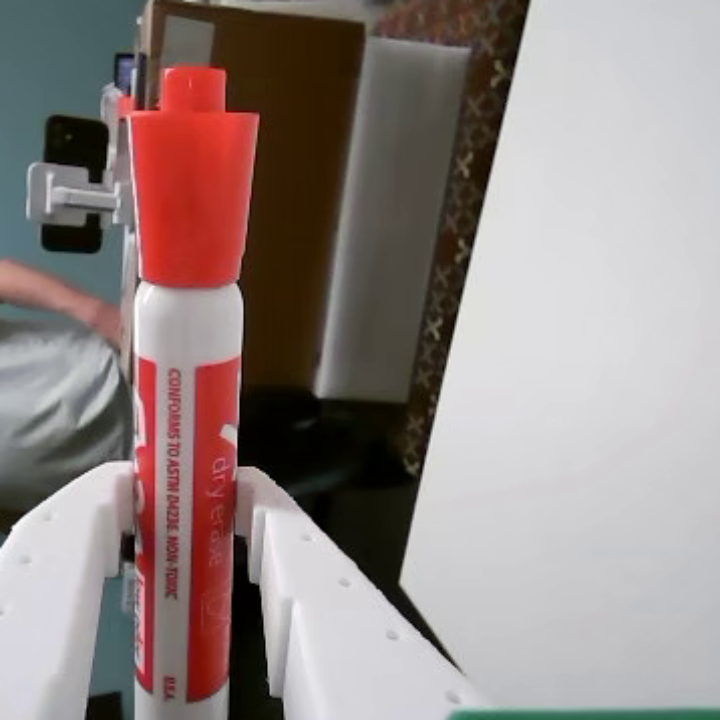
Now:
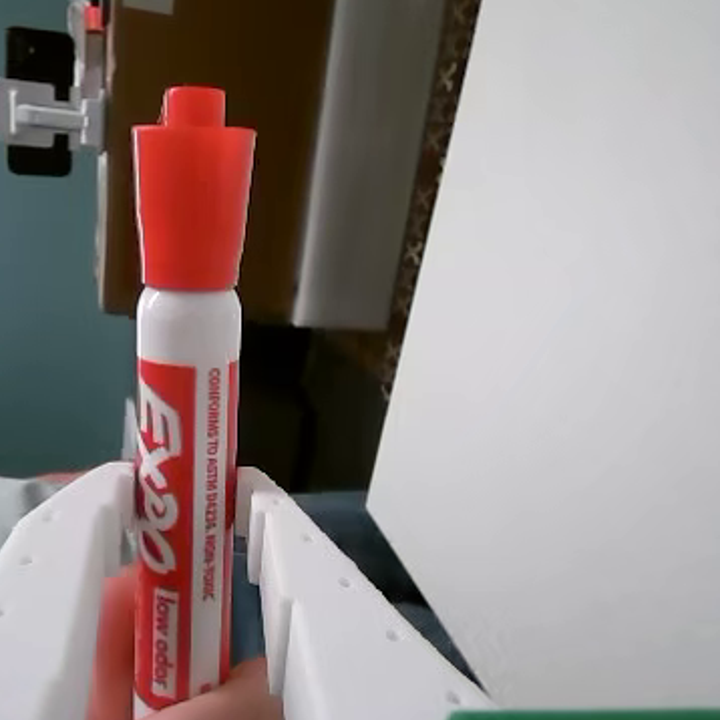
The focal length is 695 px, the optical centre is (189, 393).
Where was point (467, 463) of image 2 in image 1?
[511, 540]
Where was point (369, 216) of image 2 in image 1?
[390, 293]
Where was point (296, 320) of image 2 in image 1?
[319, 391]
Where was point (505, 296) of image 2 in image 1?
[546, 377]
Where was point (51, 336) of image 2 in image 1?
hidden
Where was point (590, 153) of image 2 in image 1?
[627, 245]
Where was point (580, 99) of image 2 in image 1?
[615, 195]
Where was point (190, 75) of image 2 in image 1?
hidden
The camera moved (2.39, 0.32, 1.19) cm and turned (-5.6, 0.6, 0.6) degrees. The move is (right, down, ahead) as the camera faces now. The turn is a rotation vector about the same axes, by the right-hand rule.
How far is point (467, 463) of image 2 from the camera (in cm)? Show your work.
In image 1: (511, 540)
Lens distortion: small
With the camera's turn undone = (511, 540) rotated by (5.6, -0.6, -0.6) degrees = (498, 466)
Disparity in x = 498 - 467 = 31 px
Pixels from centre = 498 - 189 = 309 px
Depth = (focal length × move right - pixels from centre × move ahead) / disparity = (695 × 2.39 - 309 × 1.19) / 31 = (1661.05 - 367.71) / 31 = 1293.34 / 31 = 41.7 cm
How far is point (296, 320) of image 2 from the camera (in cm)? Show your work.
In image 1: (319, 391)
Lens distortion: small
With the camera's turn undone = (319, 391) rotated by (5.6, -0.6, -0.6) degrees = (312, 322)
Disparity in x = 312 - 296 = 16 px
Pixels from centre = 312 - 189 = 123 px
Depth = (focal length × move right - pixels from centre × move ahead) / disparity = (695 × 2.39 - 123 × 1.19) / 16 = (1661.05 - 146.37) / 16 = 1514.68 / 16 = 94.7 cm
